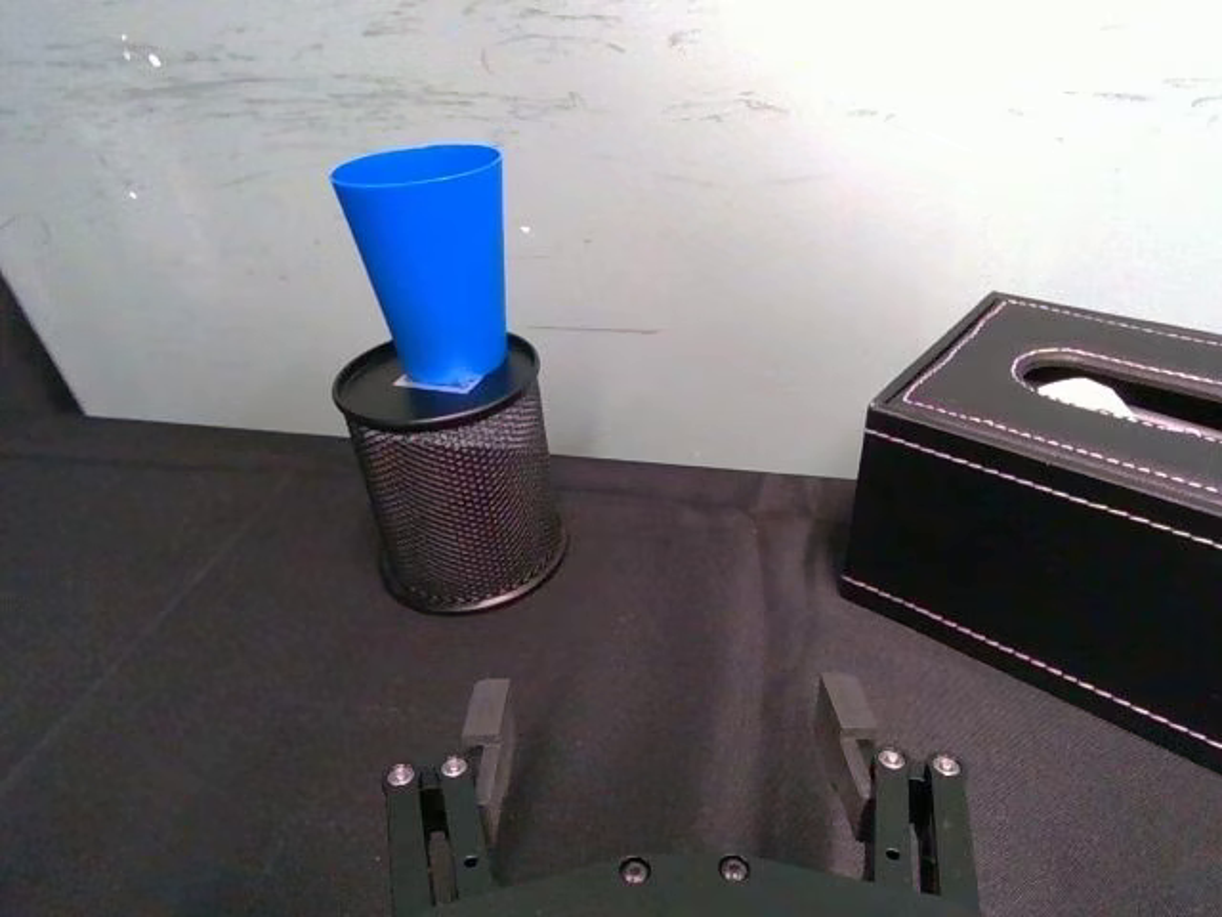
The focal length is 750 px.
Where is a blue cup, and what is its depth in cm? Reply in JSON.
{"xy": [422, 209], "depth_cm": 25.5}
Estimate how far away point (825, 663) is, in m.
0.290
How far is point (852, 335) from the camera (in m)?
0.608
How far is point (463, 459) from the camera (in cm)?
28.3
